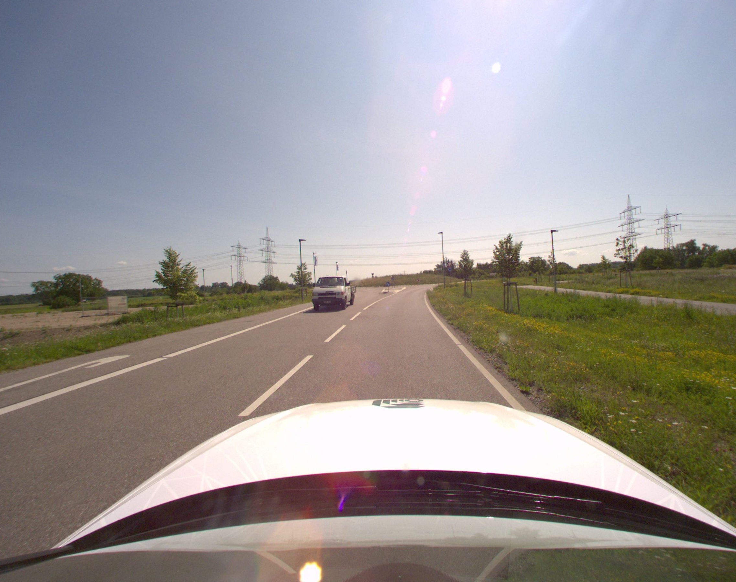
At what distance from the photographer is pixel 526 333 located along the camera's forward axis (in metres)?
7.45

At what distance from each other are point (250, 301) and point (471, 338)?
35.5 metres

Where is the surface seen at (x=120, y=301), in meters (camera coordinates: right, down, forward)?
(-26.92, 1.13, 36.88)

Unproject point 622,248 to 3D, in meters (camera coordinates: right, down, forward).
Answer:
(21.76, -3.60, 24.81)

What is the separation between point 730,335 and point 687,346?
129 centimetres

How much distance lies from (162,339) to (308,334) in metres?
4.77

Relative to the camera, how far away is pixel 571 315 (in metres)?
13.0

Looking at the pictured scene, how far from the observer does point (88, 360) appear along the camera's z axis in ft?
25.7

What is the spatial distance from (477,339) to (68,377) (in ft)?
26.6

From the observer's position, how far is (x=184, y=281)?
54.6ft

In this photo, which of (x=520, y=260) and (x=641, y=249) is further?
(x=641, y=249)

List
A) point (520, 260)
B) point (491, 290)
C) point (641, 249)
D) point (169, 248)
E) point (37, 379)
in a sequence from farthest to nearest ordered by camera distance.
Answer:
point (491, 290), point (641, 249), point (169, 248), point (520, 260), point (37, 379)

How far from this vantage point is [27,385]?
5.76 m

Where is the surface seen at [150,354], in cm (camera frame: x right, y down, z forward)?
(-501, 145, 777)

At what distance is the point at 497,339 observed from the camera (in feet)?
22.2

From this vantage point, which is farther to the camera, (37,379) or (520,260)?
(520,260)

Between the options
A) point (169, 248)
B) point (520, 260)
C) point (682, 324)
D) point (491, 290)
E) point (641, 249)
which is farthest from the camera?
point (491, 290)

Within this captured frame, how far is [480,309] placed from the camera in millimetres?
13560

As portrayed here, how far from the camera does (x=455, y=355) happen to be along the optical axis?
624 cm

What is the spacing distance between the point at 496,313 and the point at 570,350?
212 inches

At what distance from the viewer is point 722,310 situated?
40.5 ft

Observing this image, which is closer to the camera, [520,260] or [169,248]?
[520,260]

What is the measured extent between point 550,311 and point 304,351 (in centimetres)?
1113
